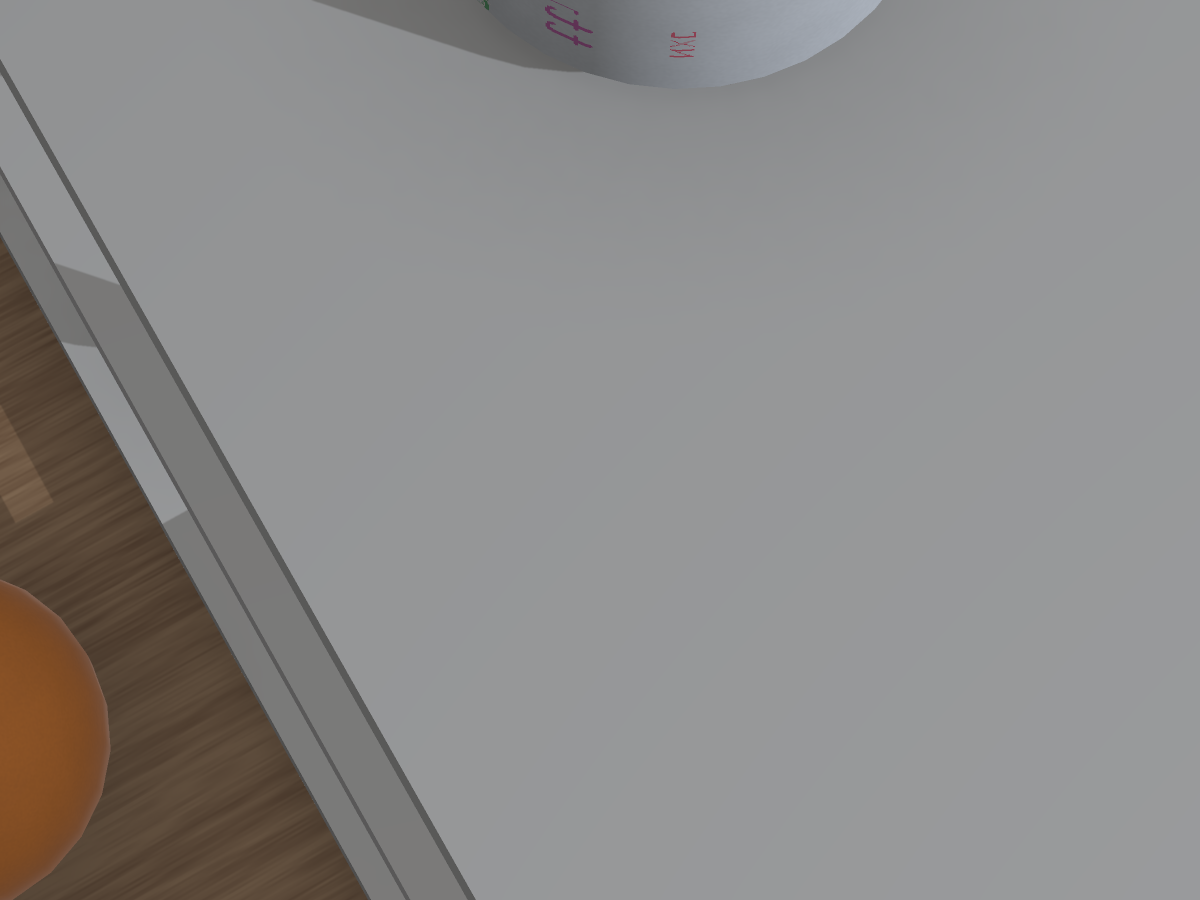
**Question:** does the point at x=41, y=619 sit closer to the lens than the point at x=563, y=22 does
Answer yes or no.
**Answer:** no

**Question:** does the point at x=85, y=618 sit closer to the lens than the point at x=1137, y=876 does
Answer yes or no.
**Answer:** no

**Question:** does the point at x=878, y=197 sit closer to the lens than the point at x=111, y=418 does
Answer yes or no.
**Answer:** yes

**Question:** Quick check: how far is the point at x=41, y=619 from the point at x=85, y=618 in cm?
**Answer:** 5.8

**Question:** So how far away from us is the point at x=172, y=18 in this picture in cm?
**Answer:** 48.7

